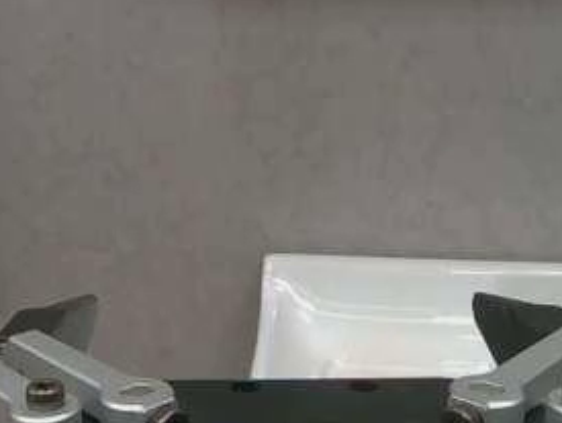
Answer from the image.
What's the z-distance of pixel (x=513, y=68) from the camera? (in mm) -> 728 millimetres from the camera.
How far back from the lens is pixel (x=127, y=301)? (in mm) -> 811 millimetres.
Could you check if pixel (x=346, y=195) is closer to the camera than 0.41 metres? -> No.
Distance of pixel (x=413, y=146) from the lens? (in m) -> Roughly 0.752 metres from the viewpoint.
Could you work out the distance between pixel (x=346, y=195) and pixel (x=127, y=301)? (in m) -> approx 0.243 metres
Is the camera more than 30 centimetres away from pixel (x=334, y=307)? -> Yes.
